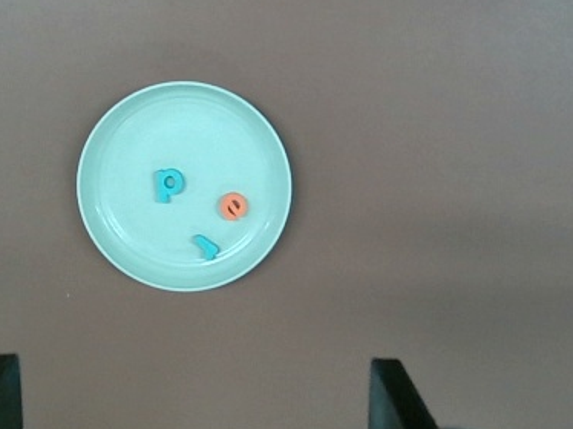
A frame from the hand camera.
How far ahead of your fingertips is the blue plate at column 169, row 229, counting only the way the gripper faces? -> Something like 40.8 centimetres.
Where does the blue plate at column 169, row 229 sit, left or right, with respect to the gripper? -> Left.
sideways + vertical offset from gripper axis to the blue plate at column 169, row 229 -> Move the gripper 5.4 centimetres to the left and 5.9 centimetres down.
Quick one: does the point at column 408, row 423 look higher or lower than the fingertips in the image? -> In the image, the point at column 408, row 423 appears lower than the fingertips.
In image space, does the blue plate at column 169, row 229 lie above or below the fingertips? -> The blue plate at column 169, row 229 appears above the fingertips in the shot.
